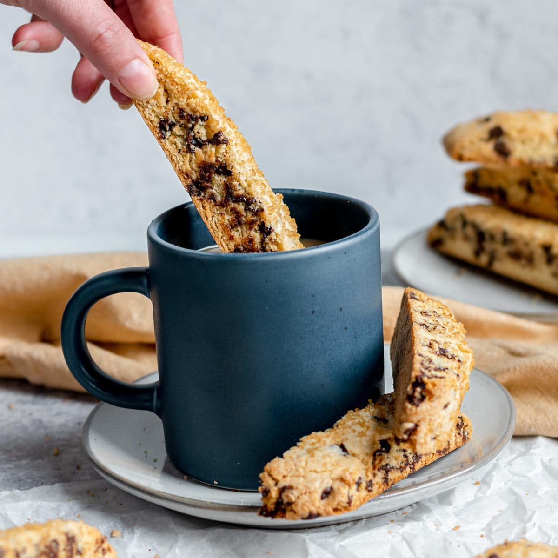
Prompt: What is the longest dimension of the mug rim? Answer in metres. Roughly is fine. Return JSON.
Response: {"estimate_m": 0.08}

Prompt: how long is the white ceramic saucer located at (166, 486)
Answer in metres. Roughly is fine. Return JSON.
Response: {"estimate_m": 0.15}

Prompt: I'm about to grab the dark blue mug. How wide is it? Answer in metres. Roughly is fine. Return JSON.
Response: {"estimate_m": 0.09}

Prompt: Can you estimate how wide the biscotti end piece located at (214, 162) actually is? Answer in metres. Roughly is fine. Return JSON.
Response: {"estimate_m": 0.03}

